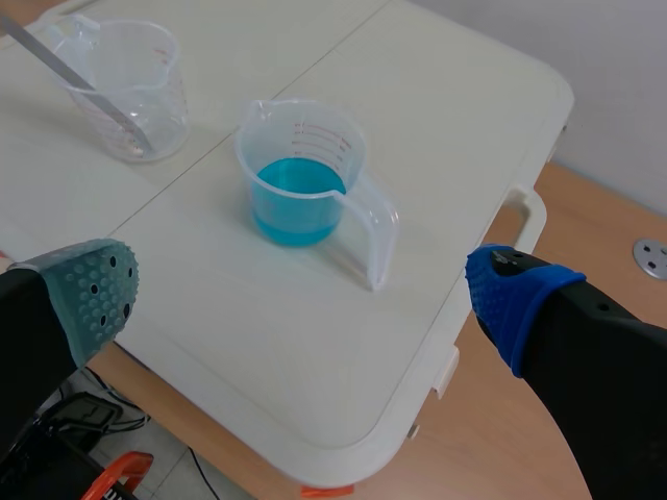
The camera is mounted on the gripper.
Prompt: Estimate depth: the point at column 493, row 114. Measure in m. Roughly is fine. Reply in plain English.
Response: About 0.47 meters from the camera.

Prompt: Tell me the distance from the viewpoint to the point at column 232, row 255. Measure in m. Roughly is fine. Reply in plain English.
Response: Approximately 0.34 meters.

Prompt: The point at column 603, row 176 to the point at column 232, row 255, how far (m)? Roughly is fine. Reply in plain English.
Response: About 0.71 meters apart.

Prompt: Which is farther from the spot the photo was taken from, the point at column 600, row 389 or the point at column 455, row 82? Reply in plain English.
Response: The point at column 455, row 82, it's more distant.

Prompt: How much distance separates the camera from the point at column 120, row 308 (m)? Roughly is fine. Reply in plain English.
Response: About 0.10 meters from the camera.

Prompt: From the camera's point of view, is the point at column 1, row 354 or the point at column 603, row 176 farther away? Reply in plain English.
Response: The point at column 603, row 176, it's more distant.

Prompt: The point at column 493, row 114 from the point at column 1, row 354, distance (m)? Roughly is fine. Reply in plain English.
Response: Approximately 0.49 meters.

